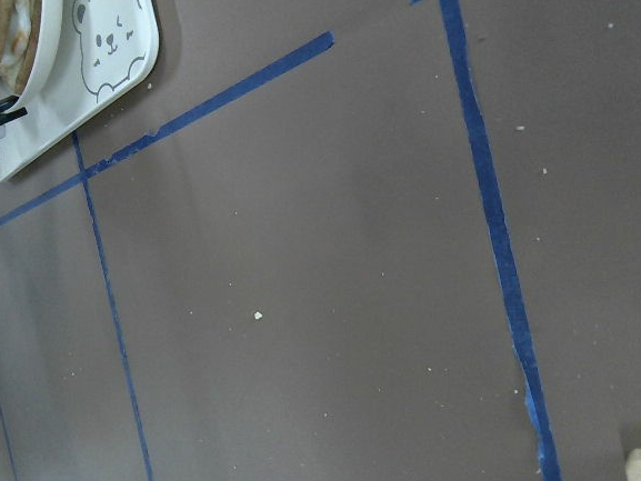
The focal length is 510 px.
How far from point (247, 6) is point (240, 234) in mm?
158

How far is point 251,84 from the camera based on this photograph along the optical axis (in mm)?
352

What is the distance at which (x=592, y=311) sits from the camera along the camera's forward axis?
240mm

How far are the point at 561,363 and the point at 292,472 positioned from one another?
218 millimetres

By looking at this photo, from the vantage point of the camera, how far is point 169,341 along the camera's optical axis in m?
0.456

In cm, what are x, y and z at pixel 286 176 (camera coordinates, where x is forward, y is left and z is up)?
(34.5, 2.3, 4.3)

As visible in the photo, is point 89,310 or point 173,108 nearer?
point 173,108

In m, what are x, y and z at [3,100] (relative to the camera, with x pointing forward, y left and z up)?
(0.513, 0.321, 0.142)

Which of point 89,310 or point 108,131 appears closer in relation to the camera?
point 108,131

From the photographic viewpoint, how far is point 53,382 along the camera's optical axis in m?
0.621

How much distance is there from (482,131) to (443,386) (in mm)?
142

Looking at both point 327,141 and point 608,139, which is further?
point 327,141

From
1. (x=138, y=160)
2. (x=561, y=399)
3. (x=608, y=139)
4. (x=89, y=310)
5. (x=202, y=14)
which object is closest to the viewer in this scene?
(x=608, y=139)

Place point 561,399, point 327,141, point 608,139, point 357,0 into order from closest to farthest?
point 608,139, point 561,399, point 357,0, point 327,141

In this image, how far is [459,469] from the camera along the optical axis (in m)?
0.294

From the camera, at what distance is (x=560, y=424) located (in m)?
0.256

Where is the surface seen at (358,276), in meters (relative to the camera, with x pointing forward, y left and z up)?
(0.319, -0.023, -0.022)

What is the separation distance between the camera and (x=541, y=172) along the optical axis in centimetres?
24.6

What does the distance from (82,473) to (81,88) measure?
0.444 metres

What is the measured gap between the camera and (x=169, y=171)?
1.385 feet

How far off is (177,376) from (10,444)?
476 mm

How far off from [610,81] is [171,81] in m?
0.308

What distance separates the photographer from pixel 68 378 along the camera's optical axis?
593mm
